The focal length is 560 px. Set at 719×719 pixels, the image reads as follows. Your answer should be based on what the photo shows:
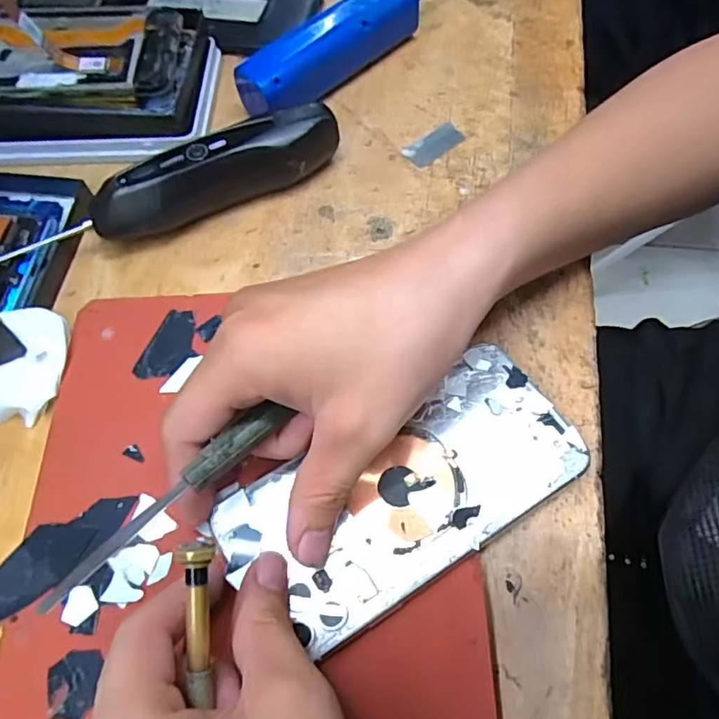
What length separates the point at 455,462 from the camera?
0.795 ft

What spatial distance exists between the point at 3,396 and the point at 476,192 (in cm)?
27.4

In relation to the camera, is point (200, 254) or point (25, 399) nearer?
point (25, 399)

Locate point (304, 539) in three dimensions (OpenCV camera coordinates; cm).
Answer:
(-2.1, 7.1, 21.7)

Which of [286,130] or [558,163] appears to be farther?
[286,130]

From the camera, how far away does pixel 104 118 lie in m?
0.35

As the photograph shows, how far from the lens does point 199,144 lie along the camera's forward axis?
0.31 metres

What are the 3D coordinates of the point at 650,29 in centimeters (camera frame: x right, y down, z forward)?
(32.5, -36.7, 64.3)

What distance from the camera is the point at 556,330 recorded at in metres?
0.28

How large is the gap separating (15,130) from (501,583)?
1.239 feet

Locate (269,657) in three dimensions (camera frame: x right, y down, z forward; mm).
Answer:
(-29, 96, 176)

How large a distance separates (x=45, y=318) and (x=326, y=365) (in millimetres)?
178

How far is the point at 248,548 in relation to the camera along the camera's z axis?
0.757 feet

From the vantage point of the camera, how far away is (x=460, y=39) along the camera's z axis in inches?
15.60

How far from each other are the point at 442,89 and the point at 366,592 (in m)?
0.32

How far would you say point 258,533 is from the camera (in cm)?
23.4

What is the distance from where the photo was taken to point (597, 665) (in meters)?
0.21

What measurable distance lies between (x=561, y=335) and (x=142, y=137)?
273 millimetres

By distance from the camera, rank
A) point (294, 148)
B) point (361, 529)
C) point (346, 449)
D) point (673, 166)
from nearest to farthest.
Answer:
point (346, 449), point (361, 529), point (673, 166), point (294, 148)

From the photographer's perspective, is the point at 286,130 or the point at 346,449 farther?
the point at 286,130

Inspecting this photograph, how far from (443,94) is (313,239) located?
13.9 centimetres

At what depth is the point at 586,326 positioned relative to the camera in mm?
285

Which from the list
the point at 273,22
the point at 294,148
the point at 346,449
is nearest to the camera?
the point at 346,449
